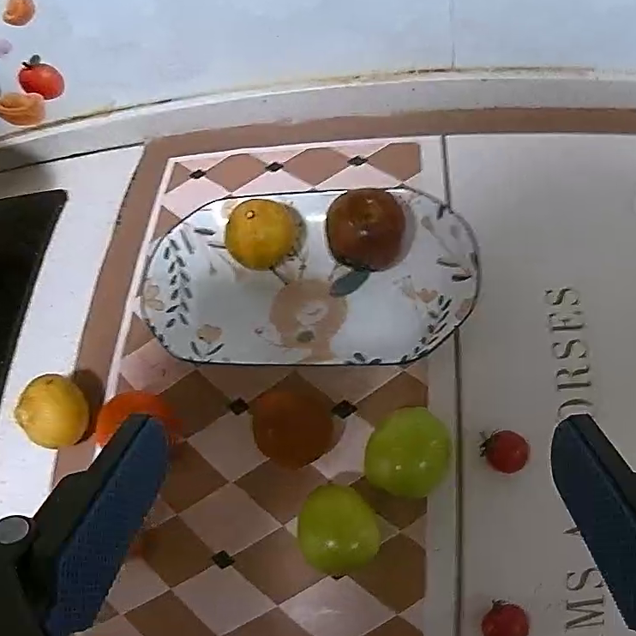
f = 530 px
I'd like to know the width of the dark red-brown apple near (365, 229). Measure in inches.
approx. 2.5 in
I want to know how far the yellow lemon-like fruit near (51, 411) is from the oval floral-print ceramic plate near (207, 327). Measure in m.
approx. 0.150 m
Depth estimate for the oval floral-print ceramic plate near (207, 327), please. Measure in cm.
approx. 42.7 cm
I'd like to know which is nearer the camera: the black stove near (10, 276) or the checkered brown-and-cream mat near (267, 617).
the checkered brown-and-cream mat
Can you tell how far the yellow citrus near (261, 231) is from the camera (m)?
approx. 0.408 m
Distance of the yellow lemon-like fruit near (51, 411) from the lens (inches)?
approx. 14.1 in
